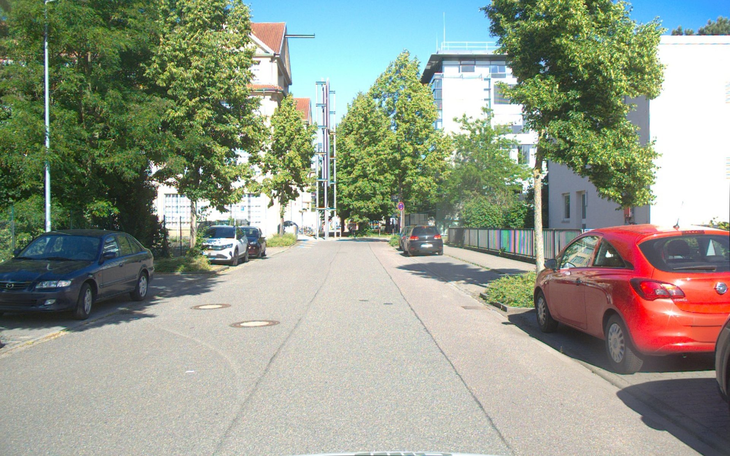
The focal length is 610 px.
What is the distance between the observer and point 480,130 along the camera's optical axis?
63.4 m

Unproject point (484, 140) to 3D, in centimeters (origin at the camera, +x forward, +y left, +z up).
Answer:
(6724, -1247, 875)

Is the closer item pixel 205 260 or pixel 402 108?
pixel 205 260

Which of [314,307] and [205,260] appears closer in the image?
[314,307]

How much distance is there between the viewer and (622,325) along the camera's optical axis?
255 inches

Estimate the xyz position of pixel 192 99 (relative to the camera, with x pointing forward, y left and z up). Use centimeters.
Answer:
(2101, 609, 407)

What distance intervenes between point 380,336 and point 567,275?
8.53 feet

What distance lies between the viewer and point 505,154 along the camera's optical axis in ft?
201

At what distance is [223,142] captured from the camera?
22777mm

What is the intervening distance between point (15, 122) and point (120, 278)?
756cm

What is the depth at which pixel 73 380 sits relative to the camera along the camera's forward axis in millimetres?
6272

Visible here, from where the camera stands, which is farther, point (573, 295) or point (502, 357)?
point (573, 295)

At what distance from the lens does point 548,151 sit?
39.2 feet

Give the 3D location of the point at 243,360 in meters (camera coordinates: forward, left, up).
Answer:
(6.95, 1.44, -1.46)

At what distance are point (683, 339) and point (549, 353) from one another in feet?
5.79

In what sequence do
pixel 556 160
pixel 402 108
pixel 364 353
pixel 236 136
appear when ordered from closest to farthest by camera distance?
pixel 364 353 < pixel 556 160 < pixel 236 136 < pixel 402 108

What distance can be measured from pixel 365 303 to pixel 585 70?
5.91 meters

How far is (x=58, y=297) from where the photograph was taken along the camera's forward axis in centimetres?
970

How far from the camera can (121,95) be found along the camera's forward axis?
16.8 meters

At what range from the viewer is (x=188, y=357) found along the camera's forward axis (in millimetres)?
7152

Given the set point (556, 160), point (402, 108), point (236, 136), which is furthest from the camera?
point (402, 108)

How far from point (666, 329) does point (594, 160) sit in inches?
237

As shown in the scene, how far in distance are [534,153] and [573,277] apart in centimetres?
473
